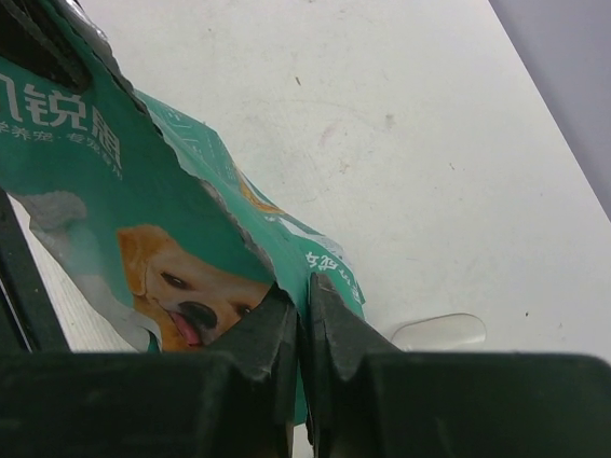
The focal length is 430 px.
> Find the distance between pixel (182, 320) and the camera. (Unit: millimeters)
Approximately 227 millimeters.
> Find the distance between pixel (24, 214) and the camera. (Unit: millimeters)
Approximately 430 millimeters.
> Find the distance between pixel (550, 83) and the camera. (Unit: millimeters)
Approximately 609 millimeters.
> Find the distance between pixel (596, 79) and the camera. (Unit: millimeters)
Approximately 550 millimeters.
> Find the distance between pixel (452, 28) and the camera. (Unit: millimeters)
Approximately 613 millimeters.
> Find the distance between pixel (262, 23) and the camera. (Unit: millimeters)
Approximately 543 millimeters.
